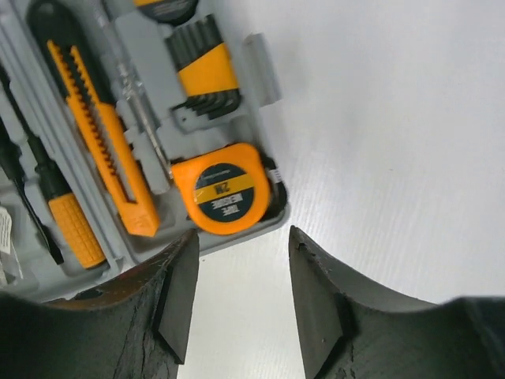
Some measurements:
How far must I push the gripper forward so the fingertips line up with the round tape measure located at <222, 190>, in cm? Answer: Looks like 5.2 centimetres.
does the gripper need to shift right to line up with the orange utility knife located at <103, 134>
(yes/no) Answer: no
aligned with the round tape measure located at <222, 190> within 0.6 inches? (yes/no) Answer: no
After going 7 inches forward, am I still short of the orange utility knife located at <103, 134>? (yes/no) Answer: no
